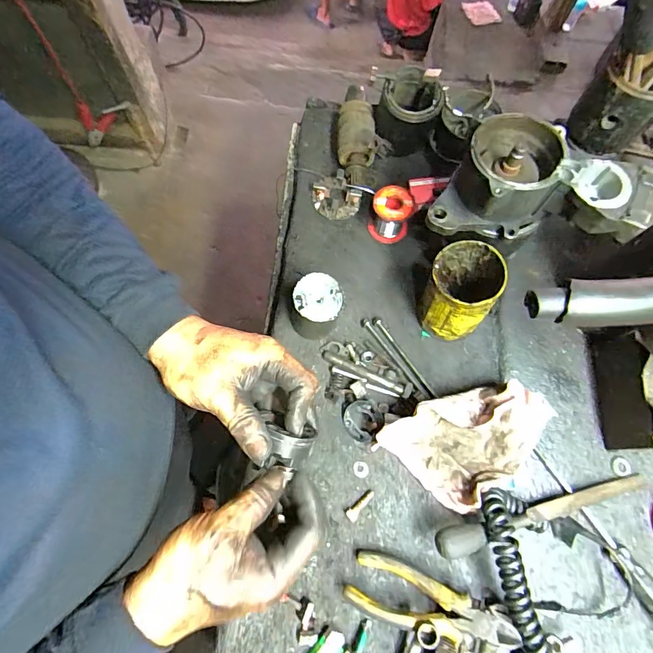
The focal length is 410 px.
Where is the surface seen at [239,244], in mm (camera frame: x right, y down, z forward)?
(-290, -273, 1358)

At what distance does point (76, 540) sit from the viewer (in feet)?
0.782

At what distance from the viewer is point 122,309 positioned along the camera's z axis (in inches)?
12.27

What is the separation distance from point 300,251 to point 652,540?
0.510 m

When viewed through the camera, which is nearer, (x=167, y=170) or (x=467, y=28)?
(x=167, y=170)

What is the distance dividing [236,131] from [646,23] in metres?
1.390

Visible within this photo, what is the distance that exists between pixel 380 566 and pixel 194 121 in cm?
156.7

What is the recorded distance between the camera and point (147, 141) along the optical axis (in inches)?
52.54

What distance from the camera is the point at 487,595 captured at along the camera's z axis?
1.339 feet

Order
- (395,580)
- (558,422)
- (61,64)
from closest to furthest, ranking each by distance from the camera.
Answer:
1. (395,580)
2. (558,422)
3. (61,64)

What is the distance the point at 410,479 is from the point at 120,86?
1287 mm

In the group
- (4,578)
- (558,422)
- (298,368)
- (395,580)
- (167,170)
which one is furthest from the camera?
(167,170)

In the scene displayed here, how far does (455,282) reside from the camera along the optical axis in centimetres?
49.4

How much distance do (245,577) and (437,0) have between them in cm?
256.1

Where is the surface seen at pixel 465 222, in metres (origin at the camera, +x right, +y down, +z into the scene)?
(0.141, -0.106, 0.414)

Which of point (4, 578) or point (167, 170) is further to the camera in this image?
point (167, 170)

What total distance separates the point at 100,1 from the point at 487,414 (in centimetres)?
124.0

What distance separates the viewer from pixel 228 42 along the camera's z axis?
84.62 inches

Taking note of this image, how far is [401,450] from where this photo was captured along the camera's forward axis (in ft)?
1.477

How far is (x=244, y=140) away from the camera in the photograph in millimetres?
1499

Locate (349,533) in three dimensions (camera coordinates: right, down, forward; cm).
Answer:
(2.4, 22.0, 43.2)

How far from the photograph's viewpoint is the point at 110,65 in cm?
109.0

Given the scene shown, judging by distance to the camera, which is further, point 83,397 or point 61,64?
point 61,64
